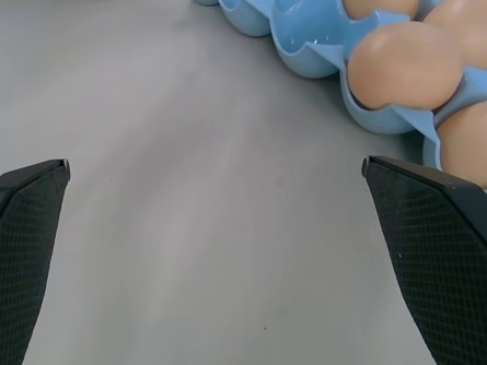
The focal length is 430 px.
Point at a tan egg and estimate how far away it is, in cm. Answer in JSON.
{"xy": [406, 63], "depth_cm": 17.5}
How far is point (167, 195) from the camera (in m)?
0.172
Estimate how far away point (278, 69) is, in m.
0.237
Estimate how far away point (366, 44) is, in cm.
18.6
